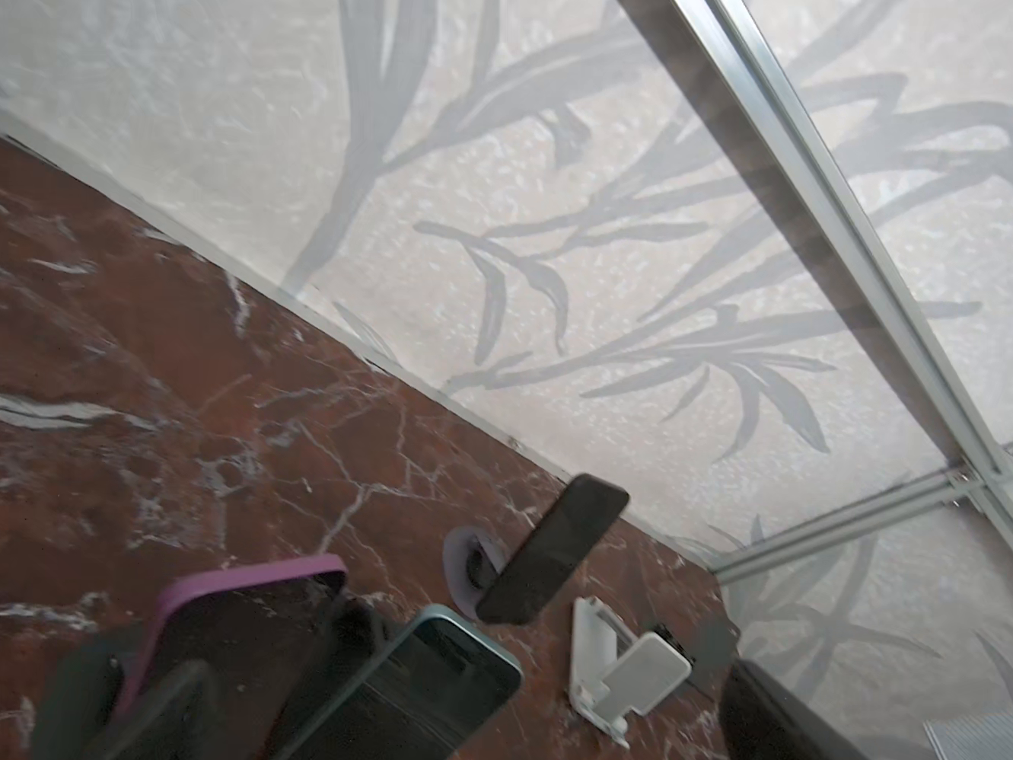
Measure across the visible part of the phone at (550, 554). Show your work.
True size ≈ 14.7 cm
Opposite edges: (498, 623), (607, 482)
Size in the image = √((607 − 498)² + (623 − 482)²) = 178 px
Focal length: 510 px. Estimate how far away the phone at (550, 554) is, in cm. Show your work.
Distance from the camera = focal length × true size / size in the image = 510 × 14.7 / 178 = 42.1 cm
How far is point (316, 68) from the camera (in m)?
0.39
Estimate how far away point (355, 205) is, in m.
0.46
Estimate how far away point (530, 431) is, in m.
0.67
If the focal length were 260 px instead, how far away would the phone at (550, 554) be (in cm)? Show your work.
Distance from the camera = focal length × true size / size in the image = 260 × 14.7 / 178 = 21.5 cm
